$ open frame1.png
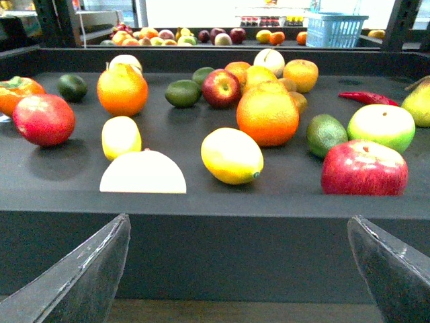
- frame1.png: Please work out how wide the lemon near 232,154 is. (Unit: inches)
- ~3.1 in
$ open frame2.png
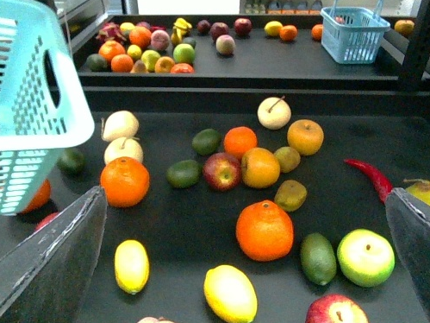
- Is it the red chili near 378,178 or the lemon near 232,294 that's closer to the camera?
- The lemon
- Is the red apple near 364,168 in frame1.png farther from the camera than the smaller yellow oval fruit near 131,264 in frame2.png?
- No
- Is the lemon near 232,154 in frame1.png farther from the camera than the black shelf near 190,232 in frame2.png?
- No
